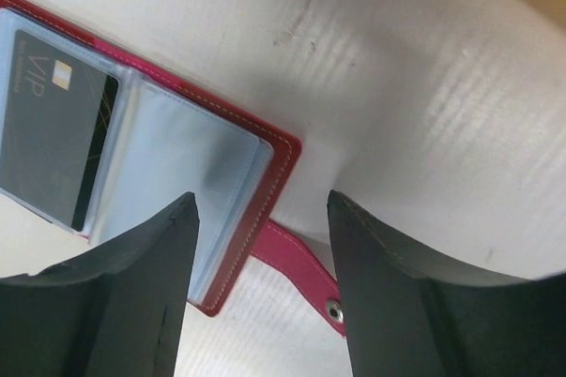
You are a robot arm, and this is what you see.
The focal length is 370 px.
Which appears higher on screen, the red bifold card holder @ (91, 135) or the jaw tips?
the red bifold card holder @ (91, 135)
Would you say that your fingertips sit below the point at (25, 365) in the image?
no
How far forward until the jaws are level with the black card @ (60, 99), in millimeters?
42 mm
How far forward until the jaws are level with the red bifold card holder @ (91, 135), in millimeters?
31 mm
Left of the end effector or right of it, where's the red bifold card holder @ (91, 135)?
left
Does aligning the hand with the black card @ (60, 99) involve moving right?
no
